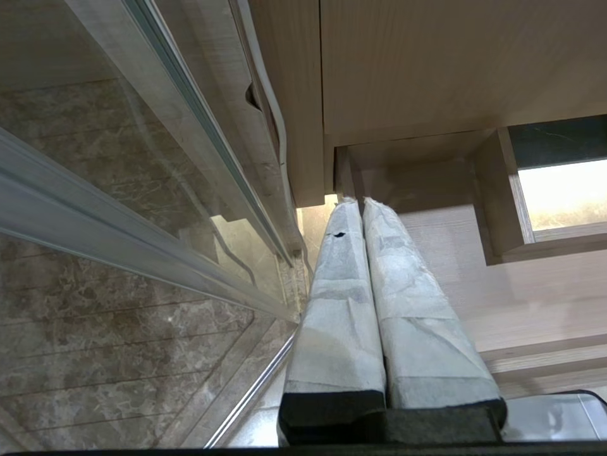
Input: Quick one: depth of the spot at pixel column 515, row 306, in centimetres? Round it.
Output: About 71 cm.
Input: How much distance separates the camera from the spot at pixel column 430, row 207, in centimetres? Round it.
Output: About 76 cm.
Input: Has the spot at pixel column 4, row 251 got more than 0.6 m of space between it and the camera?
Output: Yes.
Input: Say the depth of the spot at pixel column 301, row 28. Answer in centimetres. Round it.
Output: About 35 cm.
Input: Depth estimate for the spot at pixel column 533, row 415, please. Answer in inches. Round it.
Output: About 27 in.
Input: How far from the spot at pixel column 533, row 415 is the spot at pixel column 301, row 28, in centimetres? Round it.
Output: About 71 cm.
